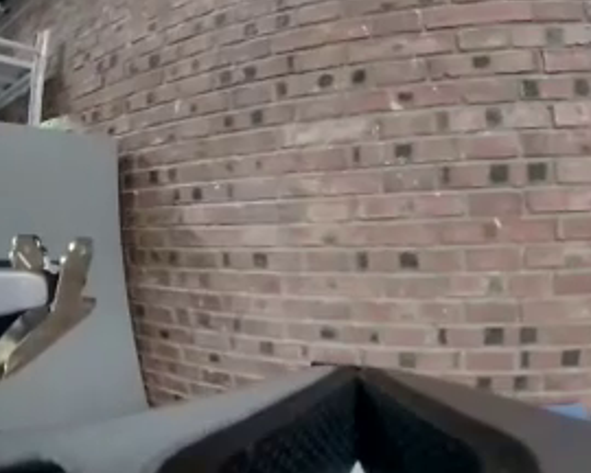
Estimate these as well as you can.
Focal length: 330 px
* **distance camera to pixel (211,22):** 81.1 centimeters
* **lens-to-pixel (375,364) distance:** 74.1 centimeters
* **excess range of pixel (213,382) relative to pixel (401,430):** 87.4 centimeters
